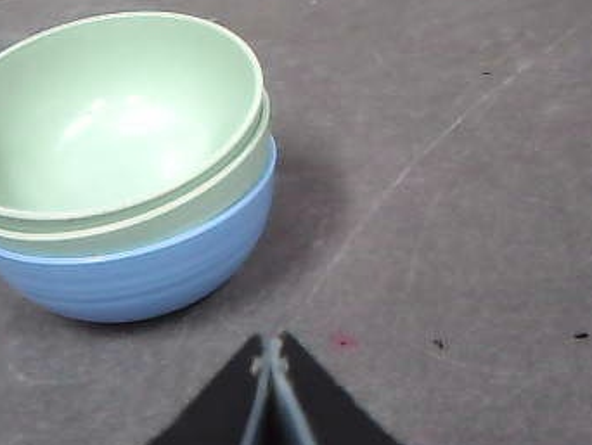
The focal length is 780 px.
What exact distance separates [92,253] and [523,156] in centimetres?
23.9

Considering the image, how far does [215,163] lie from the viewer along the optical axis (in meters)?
0.282

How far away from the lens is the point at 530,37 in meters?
0.539

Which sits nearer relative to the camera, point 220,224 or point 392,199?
point 220,224

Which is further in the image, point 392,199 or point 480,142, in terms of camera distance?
point 480,142

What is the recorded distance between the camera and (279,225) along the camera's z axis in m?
0.385

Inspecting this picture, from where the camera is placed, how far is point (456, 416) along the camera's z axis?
10.86 inches

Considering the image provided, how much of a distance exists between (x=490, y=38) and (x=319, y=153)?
0.183 meters

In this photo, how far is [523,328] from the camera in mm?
308

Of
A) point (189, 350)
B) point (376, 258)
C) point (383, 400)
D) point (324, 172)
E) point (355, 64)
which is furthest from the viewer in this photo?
point (355, 64)

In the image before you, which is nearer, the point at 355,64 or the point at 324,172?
the point at 324,172

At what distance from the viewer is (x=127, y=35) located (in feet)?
1.187

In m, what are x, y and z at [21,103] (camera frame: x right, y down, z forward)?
(-0.126, -0.055, 0.354)

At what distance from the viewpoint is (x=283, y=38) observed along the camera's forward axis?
23.14 inches

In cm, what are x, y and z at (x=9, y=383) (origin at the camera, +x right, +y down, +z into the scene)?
(-11.5, 6.5, 31.2)

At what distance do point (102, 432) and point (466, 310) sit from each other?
149mm

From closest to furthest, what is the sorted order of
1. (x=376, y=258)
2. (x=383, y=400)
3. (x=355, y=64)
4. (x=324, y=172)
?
(x=383, y=400) < (x=376, y=258) < (x=324, y=172) < (x=355, y=64)

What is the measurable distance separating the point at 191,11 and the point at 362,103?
25.0 centimetres

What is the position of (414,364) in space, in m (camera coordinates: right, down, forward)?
(0.045, 0.054, 0.298)

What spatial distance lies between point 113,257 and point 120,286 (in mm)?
17

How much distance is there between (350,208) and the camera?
1.281 ft

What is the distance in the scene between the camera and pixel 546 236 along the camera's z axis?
35.4cm
